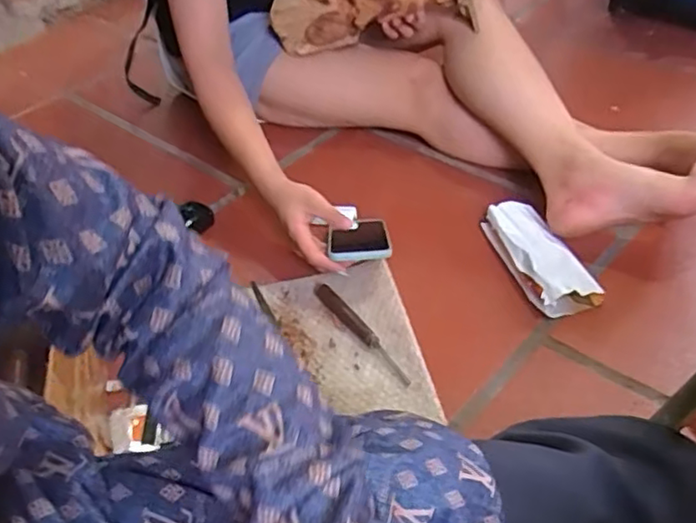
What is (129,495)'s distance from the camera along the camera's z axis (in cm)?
36.4

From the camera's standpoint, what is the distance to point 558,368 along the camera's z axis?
0.706 metres

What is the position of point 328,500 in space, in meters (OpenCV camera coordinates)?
(-0.009, 0.115, 0.292)

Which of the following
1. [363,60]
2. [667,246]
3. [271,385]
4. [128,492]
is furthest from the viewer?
[363,60]

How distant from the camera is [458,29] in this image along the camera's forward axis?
0.968 meters

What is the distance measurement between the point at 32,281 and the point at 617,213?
27.81 inches

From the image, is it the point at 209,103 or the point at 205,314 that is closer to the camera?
the point at 205,314

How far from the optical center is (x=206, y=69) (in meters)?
0.884

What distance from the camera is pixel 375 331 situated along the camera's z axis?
2.484 feet

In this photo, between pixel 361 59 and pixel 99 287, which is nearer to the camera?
pixel 99 287

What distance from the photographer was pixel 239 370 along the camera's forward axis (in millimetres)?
320

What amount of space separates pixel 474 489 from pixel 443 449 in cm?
3.2

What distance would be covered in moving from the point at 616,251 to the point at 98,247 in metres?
0.714

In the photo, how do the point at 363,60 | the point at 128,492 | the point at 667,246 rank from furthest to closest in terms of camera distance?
the point at 363,60
the point at 667,246
the point at 128,492

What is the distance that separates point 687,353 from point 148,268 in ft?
2.055

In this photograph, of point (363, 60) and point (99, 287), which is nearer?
point (99, 287)

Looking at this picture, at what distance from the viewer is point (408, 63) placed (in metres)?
1.003

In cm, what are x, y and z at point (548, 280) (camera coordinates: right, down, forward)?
(24.6, 2.5, 77.3)

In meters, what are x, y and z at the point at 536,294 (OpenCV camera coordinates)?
(0.229, 0.042, 0.764)

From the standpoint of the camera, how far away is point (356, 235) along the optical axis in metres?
0.914

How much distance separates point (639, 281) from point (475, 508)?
1.725 feet

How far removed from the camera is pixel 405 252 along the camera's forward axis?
91.8 centimetres

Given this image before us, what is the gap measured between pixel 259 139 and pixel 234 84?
0.099 metres
